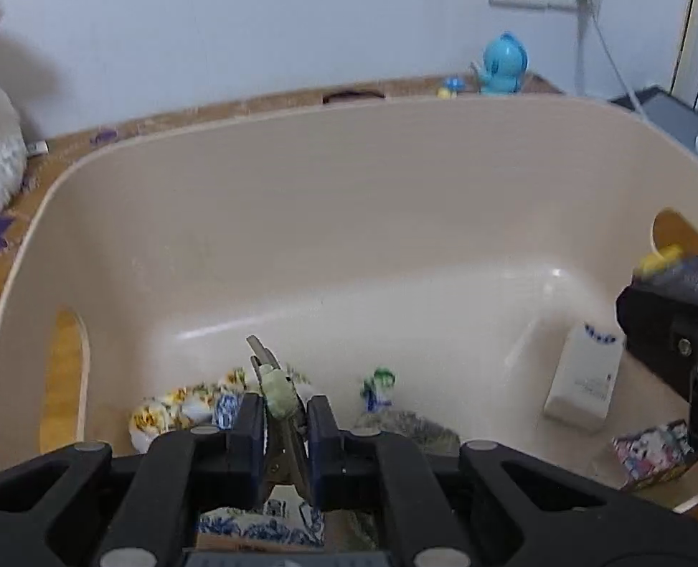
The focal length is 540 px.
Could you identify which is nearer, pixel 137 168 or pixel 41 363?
pixel 41 363

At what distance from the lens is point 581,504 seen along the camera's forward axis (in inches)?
3.06

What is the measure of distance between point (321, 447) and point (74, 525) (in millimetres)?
51

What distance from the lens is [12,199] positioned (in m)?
0.40

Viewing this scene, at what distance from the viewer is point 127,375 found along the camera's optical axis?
0.24m

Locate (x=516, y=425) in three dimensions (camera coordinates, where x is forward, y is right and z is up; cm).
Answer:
(25.5, 8.6, -7.1)

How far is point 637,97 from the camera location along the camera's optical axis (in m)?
0.66

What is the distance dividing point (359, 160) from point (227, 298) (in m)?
0.10

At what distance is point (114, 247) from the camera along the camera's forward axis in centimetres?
23.1

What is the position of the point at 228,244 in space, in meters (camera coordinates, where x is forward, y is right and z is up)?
(0.263, -0.060, 0.020)

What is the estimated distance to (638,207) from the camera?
271 mm

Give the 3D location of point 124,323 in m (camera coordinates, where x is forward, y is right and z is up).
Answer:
(0.250, -0.111, -0.020)

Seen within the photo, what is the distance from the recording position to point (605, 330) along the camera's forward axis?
11.73 inches

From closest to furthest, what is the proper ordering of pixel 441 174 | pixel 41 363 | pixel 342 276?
pixel 41 363 < pixel 441 174 < pixel 342 276

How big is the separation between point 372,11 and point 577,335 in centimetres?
40.1

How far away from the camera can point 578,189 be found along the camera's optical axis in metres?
0.29

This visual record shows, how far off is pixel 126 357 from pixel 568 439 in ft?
0.74

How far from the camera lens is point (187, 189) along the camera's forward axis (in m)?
0.24

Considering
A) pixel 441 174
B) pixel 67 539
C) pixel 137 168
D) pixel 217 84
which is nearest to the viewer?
pixel 67 539

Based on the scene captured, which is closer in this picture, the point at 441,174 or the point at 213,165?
the point at 213,165

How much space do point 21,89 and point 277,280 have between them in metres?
0.37

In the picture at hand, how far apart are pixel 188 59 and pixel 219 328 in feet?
1.06
